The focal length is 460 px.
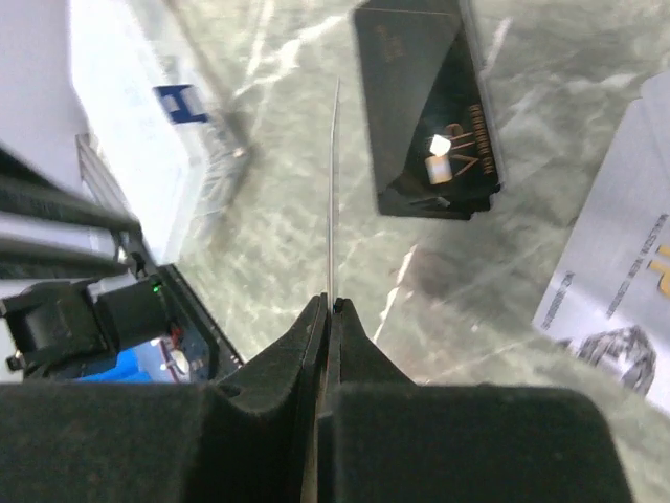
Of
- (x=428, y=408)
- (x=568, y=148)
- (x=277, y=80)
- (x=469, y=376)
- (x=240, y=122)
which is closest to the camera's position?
(x=428, y=408)

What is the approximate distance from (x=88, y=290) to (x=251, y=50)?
0.310m

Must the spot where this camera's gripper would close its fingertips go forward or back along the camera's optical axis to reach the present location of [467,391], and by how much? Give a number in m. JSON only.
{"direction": "back", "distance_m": 0.117}

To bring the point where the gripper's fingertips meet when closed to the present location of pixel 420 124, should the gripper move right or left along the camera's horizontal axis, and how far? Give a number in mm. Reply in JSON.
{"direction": "right", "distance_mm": 35}

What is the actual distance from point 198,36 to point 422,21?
0.639 ft

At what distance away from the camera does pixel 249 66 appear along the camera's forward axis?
0.269 metres

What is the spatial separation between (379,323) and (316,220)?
68mm

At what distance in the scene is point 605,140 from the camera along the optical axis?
13.4 centimetres

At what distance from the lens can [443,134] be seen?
0.174m

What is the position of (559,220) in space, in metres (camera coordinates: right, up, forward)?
(0.076, 0.011, 0.152)

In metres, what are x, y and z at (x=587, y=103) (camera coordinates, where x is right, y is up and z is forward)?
(0.077, 0.045, 0.135)

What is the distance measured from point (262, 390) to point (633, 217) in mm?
121

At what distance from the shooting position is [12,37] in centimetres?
51.1

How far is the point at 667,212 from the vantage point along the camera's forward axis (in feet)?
0.412

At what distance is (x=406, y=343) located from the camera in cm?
22.9

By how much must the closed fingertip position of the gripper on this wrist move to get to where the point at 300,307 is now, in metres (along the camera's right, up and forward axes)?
(-0.021, -0.019, 0.150)

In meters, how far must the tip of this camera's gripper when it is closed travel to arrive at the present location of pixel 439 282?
0.071

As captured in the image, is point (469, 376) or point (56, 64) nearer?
point (469, 376)

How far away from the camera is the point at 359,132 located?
214 millimetres

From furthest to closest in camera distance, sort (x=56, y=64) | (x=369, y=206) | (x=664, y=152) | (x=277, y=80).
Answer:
(x=56, y=64)
(x=277, y=80)
(x=369, y=206)
(x=664, y=152)

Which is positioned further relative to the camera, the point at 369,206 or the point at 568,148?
the point at 369,206

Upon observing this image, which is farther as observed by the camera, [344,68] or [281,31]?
[281,31]

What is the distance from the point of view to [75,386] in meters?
0.034

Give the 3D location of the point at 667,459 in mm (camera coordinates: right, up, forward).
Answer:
(110, -69, 146)

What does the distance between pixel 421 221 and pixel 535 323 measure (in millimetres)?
63

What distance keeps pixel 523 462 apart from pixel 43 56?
26.36 inches

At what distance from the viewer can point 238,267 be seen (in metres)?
0.357
